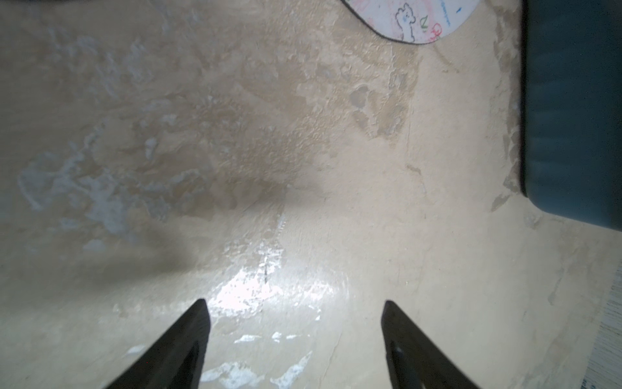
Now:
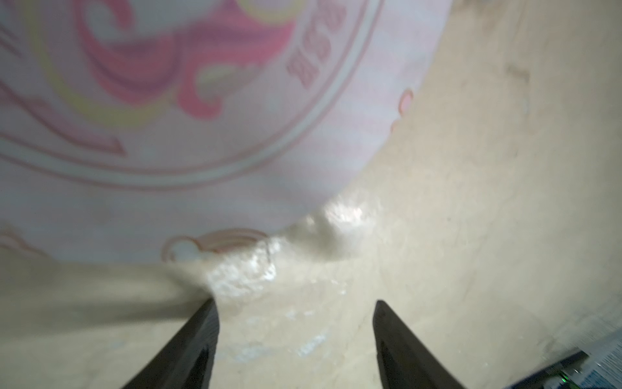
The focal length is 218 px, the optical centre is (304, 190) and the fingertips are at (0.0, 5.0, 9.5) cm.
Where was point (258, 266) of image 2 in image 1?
[256, 284]
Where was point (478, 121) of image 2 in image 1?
[396, 194]
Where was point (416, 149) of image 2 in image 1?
[361, 207]
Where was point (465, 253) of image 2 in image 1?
[407, 292]
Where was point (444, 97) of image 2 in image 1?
[374, 178]
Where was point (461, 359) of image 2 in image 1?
out of view
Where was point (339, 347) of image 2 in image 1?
[314, 383]
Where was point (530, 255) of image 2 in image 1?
[458, 300]
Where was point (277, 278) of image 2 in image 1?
[268, 299]
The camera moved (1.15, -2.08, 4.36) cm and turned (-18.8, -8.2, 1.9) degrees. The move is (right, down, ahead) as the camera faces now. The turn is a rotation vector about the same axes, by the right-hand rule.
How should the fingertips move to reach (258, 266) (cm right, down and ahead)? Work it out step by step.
Same point in image 1: (256, 284)
Lens distortion: small
Corrected for the turn = (256, 284) rotated by (18.8, 8.2, -1.9) degrees = (292, 207)
Parallax in y = 207 - 266 = -59 px
Pixels from centre = 207 - 190 = 17 px
Depth = (focal length * move down - pixels from centre * move ahead) / parallax = (218 * (-2.08) - 17 * 4.36) / (-59) = (-453.44 - 74.12) / (-59) = -527.56 / (-59) = 8.9 cm
Right of the camera ~ -1.9 cm
Down from the camera ~ 2.9 cm
Offset = (right, down, depth) - fingertips = (-1.9, 2.9, 8.9) - (0.0, 5.0, 9.5) = (-1.9, -2.1, -0.6) cm
Between the fingers? no
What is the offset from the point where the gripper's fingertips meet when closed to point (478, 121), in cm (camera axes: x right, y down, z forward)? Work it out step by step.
Same point in image 1: (396, 194)
Lens distortion: small
Corrected for the turn = (396, 194) rotated by (18.8, 8.2, -1.9) degrees = (441, 113)
Parallax in x = 441 - 478 = -37 px
Pixels from centre = 441 - 304 = 137 px
Depth = (focal length * move right - pixels from centre * move ahead) / parallax = (218 * 1.15 - 137 * 4.36) / (-37) = (250.7 - 597.32) / (-37) = -346.62 / (-37) = 9.4 cm
Right of the camera ~ 7.5 cm
Down from the camera ~ -2.8 cm
Offset = (right, down, depth) - fingertips = (7.5, -2.8, 9.4) - (0.0, 5.0, 9.5) = (7.5, -7.8, -0.1) cm
Between the fingers? no
